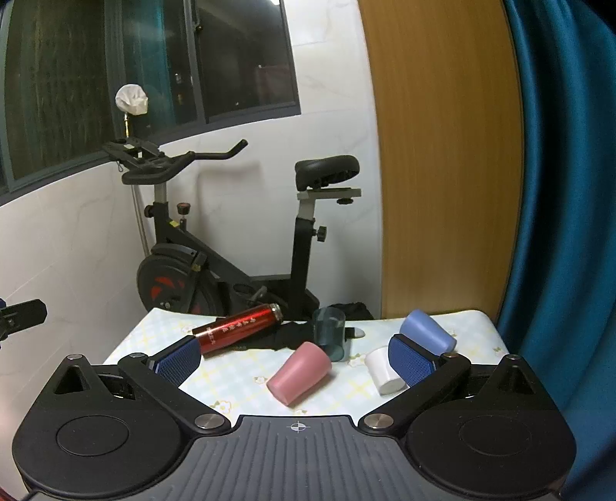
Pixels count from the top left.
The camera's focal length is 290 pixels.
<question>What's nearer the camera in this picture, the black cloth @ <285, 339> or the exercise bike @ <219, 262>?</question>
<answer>black cloth</answer>
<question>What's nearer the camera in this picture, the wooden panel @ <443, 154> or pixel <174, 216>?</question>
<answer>wooden panel @ <443, 154></answer>
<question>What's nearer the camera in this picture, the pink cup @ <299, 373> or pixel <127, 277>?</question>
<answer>pink cup @ <299, 373></answer>
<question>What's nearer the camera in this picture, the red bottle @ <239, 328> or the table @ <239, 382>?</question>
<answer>table</answer>
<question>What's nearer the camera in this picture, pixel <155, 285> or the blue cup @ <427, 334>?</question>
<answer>blue cup @ <427, 334></answer>
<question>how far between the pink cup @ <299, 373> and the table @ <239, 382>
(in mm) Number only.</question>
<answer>142</answer>
